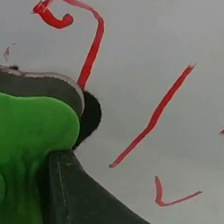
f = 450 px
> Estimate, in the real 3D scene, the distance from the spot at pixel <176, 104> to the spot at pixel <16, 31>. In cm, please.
6 centimetres
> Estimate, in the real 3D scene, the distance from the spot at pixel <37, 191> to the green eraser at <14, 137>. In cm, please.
2 centimetres
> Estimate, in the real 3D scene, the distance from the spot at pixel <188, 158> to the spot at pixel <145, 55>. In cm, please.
5 centimetres
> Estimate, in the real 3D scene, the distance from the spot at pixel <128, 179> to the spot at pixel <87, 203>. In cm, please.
7 centimetres
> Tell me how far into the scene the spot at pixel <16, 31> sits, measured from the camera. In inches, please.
4 inches
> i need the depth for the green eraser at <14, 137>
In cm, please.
12 centimetres
